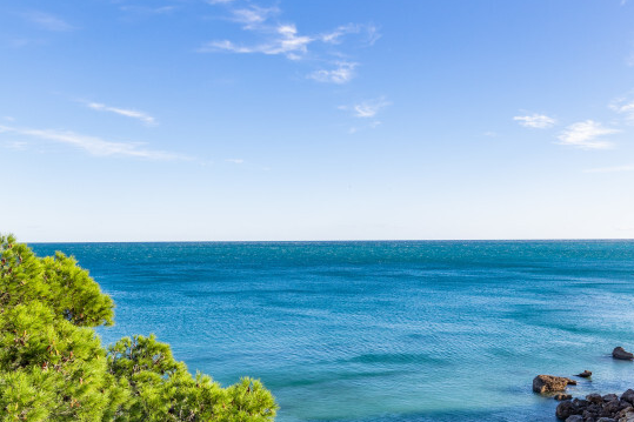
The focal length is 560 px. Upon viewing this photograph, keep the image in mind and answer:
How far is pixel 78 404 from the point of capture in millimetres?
5413

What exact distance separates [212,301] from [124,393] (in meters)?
54.2

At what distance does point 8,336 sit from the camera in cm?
574

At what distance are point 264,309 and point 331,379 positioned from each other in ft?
82.8

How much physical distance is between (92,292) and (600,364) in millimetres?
32669

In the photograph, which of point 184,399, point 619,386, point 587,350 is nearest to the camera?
point 184,399

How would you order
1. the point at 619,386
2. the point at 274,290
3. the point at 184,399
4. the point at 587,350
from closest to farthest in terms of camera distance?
the point at 184,399 < the point at 619,386 < the point at 587,350 < the point at 274,290

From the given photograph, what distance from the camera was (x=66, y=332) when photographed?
6.04 m

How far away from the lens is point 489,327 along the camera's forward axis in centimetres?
4404

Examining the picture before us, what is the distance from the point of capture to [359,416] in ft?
75.1

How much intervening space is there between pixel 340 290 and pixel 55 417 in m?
64.9

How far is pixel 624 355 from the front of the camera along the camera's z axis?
3301 cm

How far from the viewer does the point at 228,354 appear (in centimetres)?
3399

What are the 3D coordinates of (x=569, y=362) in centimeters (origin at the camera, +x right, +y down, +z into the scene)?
(1557, 953, 3207)

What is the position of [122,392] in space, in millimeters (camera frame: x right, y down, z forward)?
(-2096, 2048, 6029)

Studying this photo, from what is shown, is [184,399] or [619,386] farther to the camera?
[619,386]

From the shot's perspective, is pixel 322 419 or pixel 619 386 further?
pixel 619 386

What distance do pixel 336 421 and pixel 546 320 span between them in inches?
1256

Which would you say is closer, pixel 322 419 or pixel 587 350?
pixel 322 419

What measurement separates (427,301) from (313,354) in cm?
2927

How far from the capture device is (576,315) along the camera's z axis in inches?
1960

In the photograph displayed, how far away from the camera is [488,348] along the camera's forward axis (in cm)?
3600

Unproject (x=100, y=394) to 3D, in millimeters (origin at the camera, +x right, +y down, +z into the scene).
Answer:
(-2135, 1893, 5514)
